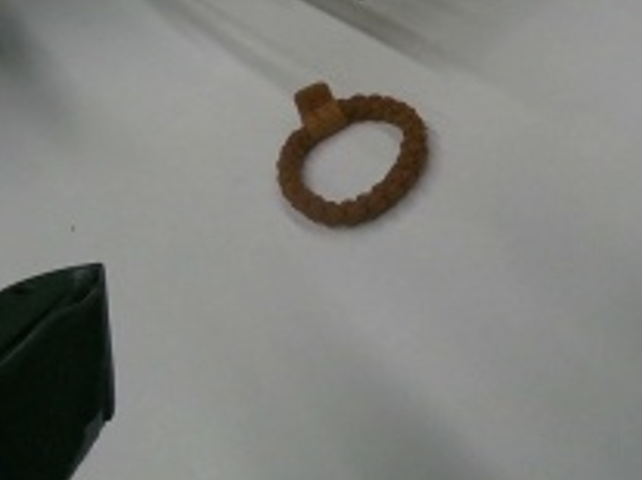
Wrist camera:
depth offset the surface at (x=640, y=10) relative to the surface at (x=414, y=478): 3in
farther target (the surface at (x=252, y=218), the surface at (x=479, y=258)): The surface at (x=252, y=218)
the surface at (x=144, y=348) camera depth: 8in
